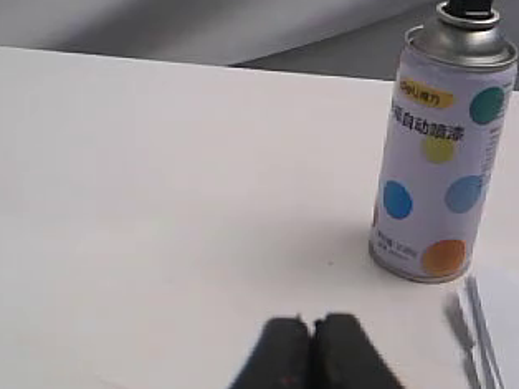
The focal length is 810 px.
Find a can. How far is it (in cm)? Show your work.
Pixel: (443, 146)
Endpoints: (388, 116), (499, 144)
Apparent size = sqrt((499 - 388)**2 + (144 - 116)**2) = 114 px
Real size ~ 5.9 cm
Depth = focal length * real size / apparent size = 810 * 5.9 / 114 = 41.9 cm
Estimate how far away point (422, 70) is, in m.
0.403
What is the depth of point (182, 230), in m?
0.478
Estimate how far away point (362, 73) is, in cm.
98.9
